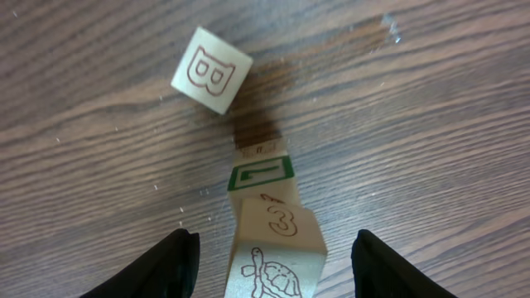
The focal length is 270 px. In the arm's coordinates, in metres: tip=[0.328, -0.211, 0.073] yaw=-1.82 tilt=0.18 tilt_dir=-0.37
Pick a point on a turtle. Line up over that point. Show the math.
Turtle: at (277, 282)
Spot straight below the gripper: (263, 244)
Gap right in the image: about 0.004 m
Gap up in the image: about -0.007 m
Image right, in the arm's axes = (cos(yaw), sin(yaw)) = (cos(-1.82), sin(-1.82)) = (-0.247, -0.969)
Image up, in the arm's axes = (-sin(yaw), cos(yaw)) = (0.969, -0.247)
Move = gap right * image right + gap up * image up = 0.004 * (-0.247, -0.969) + (-0.007) * (0.969, -0.247) = (-0.008, -0.002) m
New position = tip + move = (0.328, -0.211) + (-0.008, -0.002) = (0.320, -0.213) m
Distance to move = sqrt((-0.008)^2 + (-0.002)^2) = 0.008 m
Lined up before moving (within 0.02 m)? 0.008 < 0.02, so yes
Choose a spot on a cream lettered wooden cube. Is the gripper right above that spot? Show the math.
Cream lettered wooden cube: at (214, 66)
Spot straight below the gripper: (263, 244)
Gap right in the image: about -0.023 m
Gap up in the image: about 0.061 m
Image right, in the arm's axes = (cos(yaw), sin(yaw)) = (cos(-1.82), sin(-1.82)) = (-0.247, -0.969)
Image up, in the arm's axes = (-sin(yaw), cos(yaw)) = (0.969, -0.247)
Move = gap right * image right + gap up * image up = -0.023 * (-0.247, -0.969) + 0.061 * (0.969, -0.247) = (0.065, 0.007) m
New position = tip + move = (0.328, -0.211) + (0.065, 0.007) = (0.393, -0.204) m
Distance to move = sqrt(0.065^2 + 0.007^2) = 0.065 m
Lined up (within 0.02 m)? 0.065 >= 0.02, so no
